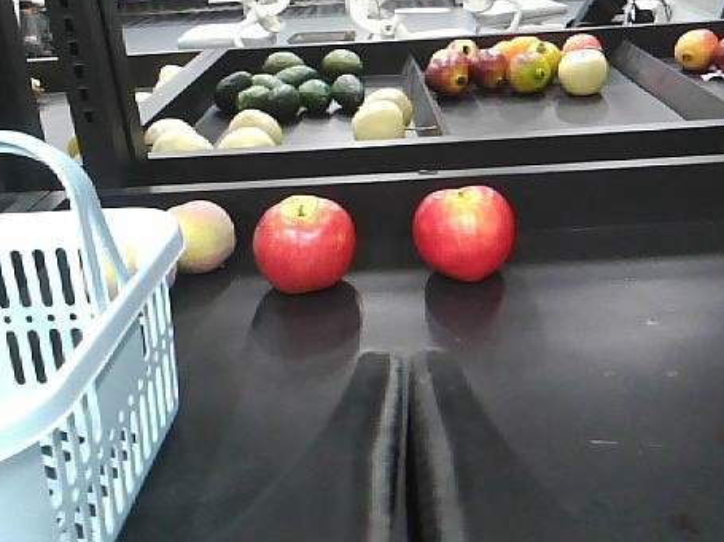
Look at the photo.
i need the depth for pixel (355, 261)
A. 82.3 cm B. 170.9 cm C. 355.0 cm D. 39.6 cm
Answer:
A
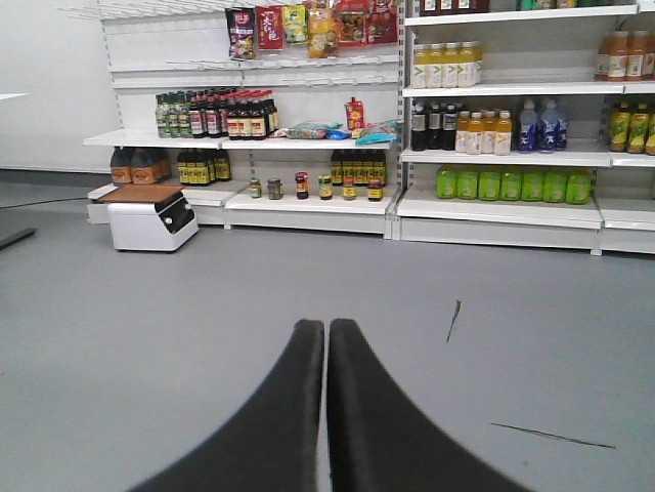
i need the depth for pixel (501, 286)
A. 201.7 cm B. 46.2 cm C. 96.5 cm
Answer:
A
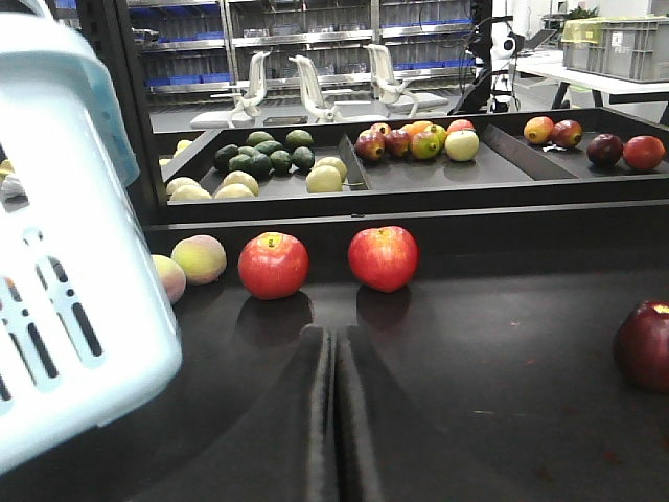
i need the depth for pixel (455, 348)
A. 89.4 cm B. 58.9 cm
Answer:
B
